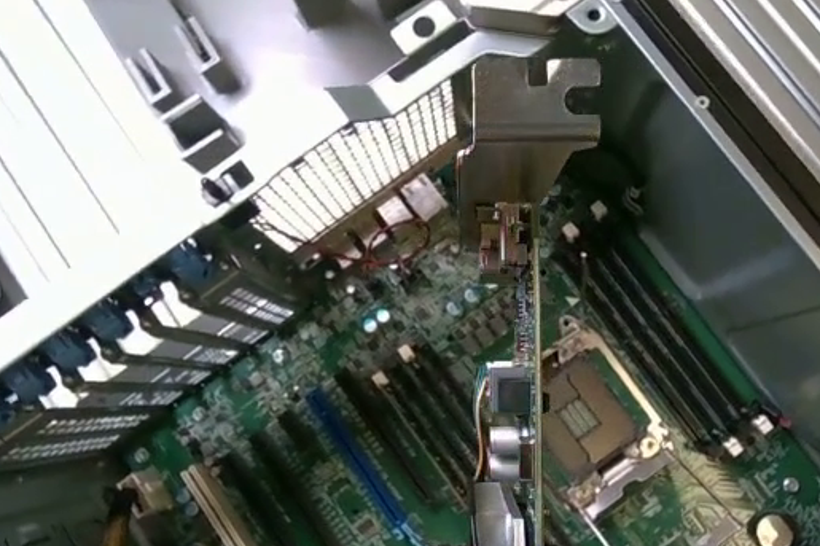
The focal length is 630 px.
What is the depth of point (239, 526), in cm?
35.7
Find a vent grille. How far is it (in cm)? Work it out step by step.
Location: (360, 182)
Edge pixels: (262, 232), (451, 96)
Apparent size = √((451 - 262)² + (232 - 96)²) = 233 px
True size ≈ 11.0 cm
Depth = focal length · true size / apparent size = 630 · 11.0 / 233 = 29.7 cm
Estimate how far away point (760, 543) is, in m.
0.342
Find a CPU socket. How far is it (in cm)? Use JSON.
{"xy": [596, 413], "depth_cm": 35.6}
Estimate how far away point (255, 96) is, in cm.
40.5
